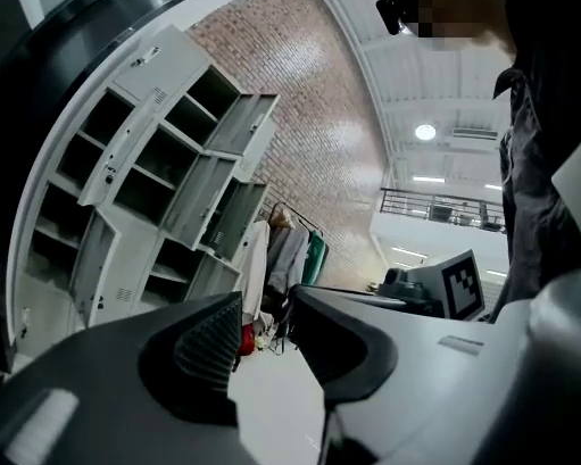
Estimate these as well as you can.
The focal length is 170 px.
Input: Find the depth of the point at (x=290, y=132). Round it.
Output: 68 inches
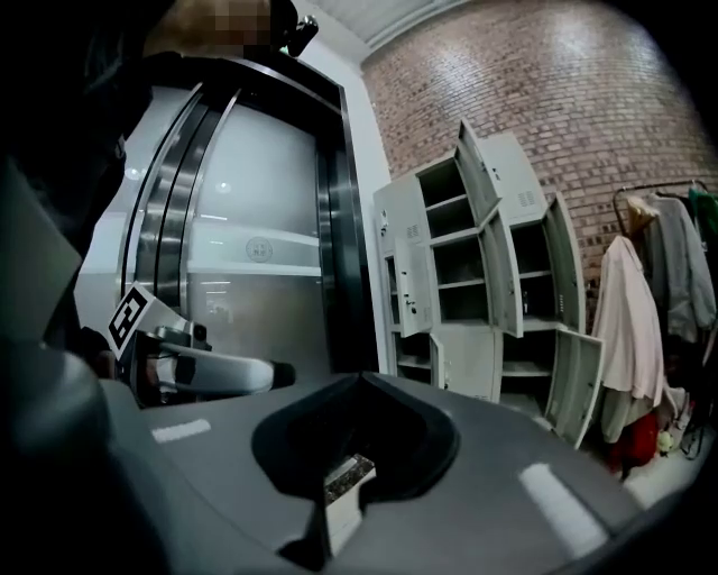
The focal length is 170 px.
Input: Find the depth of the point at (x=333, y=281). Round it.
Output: 42 inches
